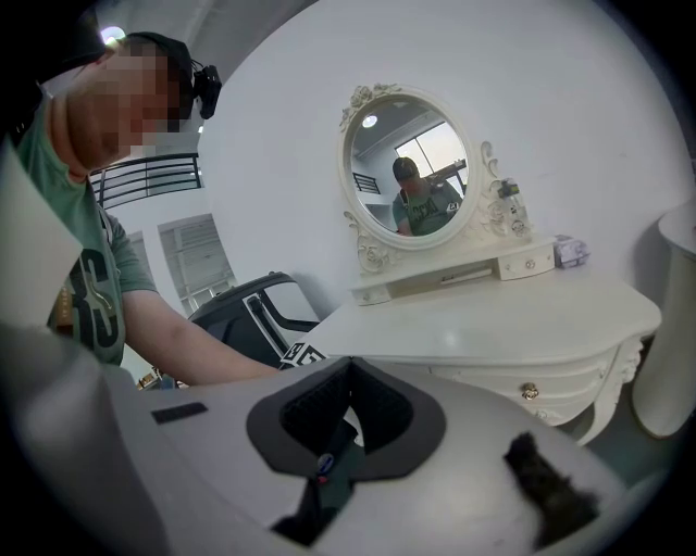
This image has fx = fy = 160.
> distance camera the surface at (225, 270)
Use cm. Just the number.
466
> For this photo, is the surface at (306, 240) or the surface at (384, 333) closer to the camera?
surface at (384, 333)
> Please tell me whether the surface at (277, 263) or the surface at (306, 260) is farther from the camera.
surface at (277, 263)
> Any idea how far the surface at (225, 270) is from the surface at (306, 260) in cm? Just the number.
533
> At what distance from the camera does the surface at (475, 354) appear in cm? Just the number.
24
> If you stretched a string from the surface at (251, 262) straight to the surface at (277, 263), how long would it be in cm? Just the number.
51
